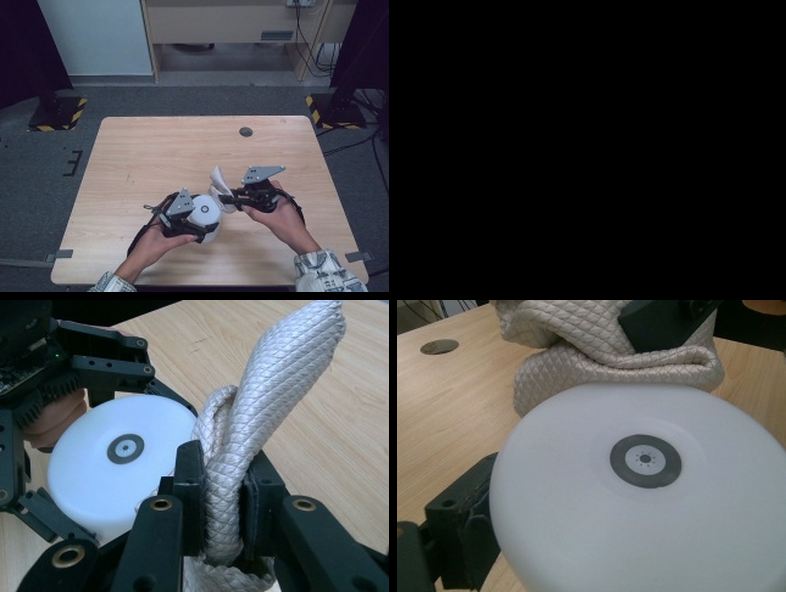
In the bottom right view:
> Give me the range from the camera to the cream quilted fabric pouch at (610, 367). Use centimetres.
approx. 8.9 centimetres
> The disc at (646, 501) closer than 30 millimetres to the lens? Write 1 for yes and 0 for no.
0
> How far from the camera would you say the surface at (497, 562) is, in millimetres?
approx. 171 millimetres
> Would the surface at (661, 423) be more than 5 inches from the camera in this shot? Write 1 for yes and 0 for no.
0
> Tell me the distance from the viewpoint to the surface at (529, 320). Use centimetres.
approx. 9.1 centimetres
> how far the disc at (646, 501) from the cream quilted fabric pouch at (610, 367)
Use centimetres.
approx. 5.1 centimetres
